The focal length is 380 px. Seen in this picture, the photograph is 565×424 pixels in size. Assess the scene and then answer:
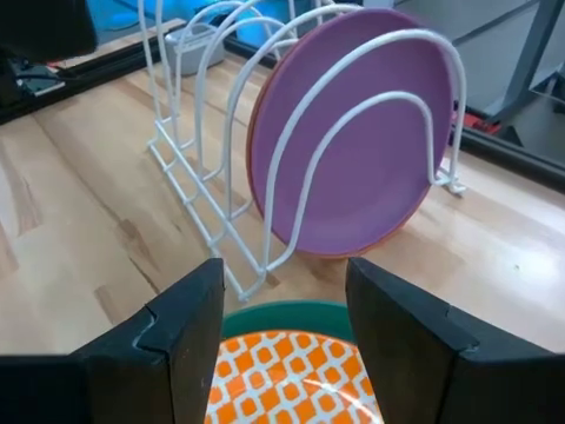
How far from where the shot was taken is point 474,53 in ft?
8.120

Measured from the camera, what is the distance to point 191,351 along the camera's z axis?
2.73 inches

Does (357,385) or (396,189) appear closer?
(357,385)

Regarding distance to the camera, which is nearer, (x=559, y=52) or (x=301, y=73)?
(x=301, y=73)

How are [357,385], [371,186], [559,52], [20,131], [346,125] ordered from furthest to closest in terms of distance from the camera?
[559,52] > [20,131] > [371,186] > [346,125] > [357,385]

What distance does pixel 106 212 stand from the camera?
1.358 feet

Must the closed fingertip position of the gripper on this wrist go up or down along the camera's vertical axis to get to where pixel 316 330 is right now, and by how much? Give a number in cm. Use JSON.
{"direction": "down", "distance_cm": 6.4}

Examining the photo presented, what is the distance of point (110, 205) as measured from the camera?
0.422 meters

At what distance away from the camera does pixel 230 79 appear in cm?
62.5

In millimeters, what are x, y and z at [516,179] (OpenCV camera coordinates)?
(243, -34, 410)

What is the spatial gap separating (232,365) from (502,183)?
330mm

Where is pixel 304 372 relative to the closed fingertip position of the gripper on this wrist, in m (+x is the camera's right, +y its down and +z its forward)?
(0.009, 0.085, 0.137)

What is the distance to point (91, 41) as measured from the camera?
0.126 meters

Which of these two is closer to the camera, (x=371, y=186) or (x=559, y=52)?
(x=371, y=186)

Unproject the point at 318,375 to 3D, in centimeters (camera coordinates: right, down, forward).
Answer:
(2.2, 10.4, 24.6)

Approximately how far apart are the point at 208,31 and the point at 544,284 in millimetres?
598

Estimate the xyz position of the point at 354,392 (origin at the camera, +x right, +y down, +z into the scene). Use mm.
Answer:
(44, 111, 238)

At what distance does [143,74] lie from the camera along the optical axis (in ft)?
2.183

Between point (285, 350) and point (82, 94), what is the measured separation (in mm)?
578

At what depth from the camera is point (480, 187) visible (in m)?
0.405

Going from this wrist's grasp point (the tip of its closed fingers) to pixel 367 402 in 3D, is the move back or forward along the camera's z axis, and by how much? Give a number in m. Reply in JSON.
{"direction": "forward", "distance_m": 0.124}

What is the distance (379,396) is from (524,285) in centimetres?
29.1

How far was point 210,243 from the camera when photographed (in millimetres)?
371

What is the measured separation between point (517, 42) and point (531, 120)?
3.056 ft

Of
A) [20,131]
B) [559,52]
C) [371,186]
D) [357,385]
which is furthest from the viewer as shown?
[559,52]

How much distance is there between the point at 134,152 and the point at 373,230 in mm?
326

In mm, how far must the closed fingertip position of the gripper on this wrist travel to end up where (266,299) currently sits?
222
